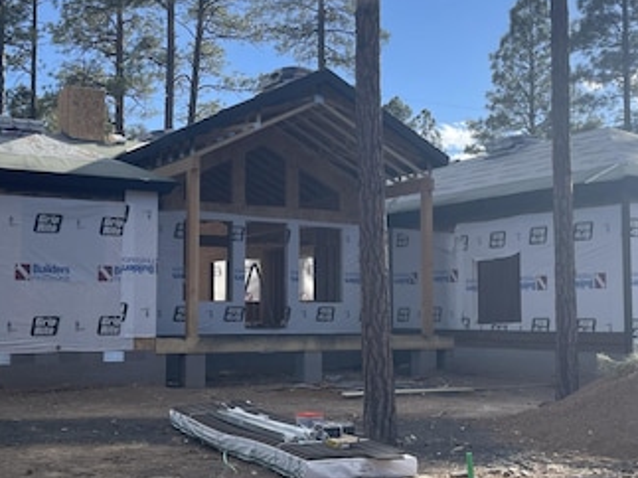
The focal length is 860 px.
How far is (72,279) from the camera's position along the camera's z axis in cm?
1568

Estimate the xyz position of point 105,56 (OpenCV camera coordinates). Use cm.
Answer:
(-742, -636, 2966)

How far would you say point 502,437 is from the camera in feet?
34.9

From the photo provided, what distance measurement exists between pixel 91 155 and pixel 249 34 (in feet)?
42.6

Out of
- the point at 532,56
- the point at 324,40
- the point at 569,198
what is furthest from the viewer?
the point at 532,56

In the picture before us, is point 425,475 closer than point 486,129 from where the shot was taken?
Yes

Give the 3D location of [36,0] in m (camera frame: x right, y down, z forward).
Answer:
(-9.72, -8.19, 29.27)

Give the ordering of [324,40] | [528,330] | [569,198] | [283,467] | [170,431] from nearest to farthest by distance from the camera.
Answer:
1. [283,467]
2. [170,431]
3. [569,198]
4. [528,330]
5. [324,40]

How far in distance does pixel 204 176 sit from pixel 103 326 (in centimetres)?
451

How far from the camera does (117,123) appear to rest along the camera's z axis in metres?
29.1

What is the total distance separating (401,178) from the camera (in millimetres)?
19774

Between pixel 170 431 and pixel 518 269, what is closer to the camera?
pixel 170 431

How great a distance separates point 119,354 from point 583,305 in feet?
30.9

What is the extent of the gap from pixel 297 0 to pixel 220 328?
14.2 metres

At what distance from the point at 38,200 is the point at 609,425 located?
408 inches

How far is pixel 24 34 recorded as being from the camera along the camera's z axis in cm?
2921

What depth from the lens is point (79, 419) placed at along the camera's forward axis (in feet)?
38.9

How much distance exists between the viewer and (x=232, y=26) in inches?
1137

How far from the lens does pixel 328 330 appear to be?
65.6ft

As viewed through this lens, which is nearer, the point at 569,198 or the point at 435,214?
the point at 569,198

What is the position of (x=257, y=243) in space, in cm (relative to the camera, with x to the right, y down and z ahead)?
(-165, 13, 2302)

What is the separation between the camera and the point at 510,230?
786 inches

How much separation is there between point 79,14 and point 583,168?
1806 cm
